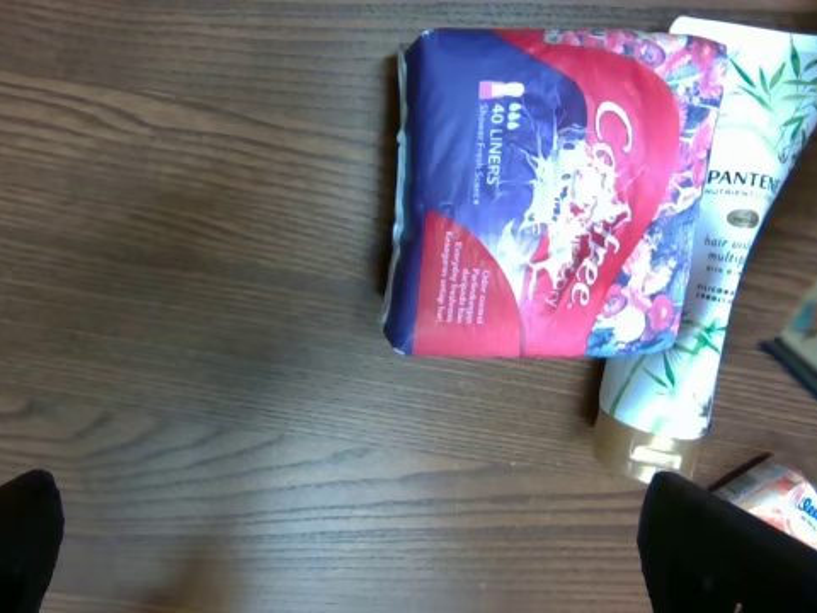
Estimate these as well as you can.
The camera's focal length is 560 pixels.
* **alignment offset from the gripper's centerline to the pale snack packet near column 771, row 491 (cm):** 23.8 to the right / 15.1 down
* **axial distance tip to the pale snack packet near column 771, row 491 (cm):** 15.6
